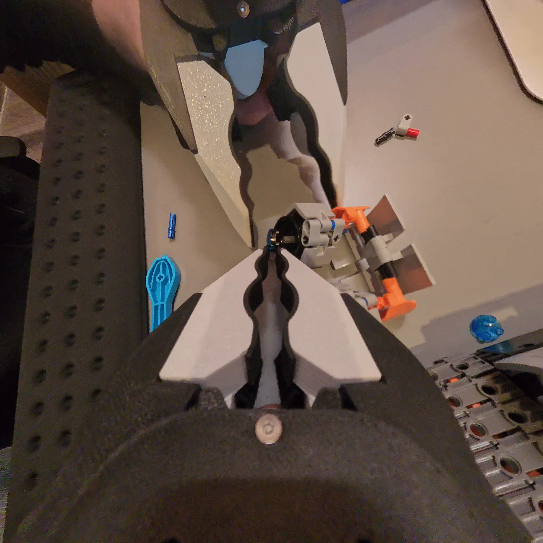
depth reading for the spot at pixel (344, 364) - 6.7 centimetres.
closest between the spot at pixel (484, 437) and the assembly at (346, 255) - The spot at pixel (484, 437).
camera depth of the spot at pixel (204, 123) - 12.3 centimetres.
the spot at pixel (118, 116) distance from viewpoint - 23.3 centimetres.
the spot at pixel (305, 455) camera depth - 4.5 centimetres.
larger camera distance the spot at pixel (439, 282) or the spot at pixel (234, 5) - The spot at pixel (439, 282).
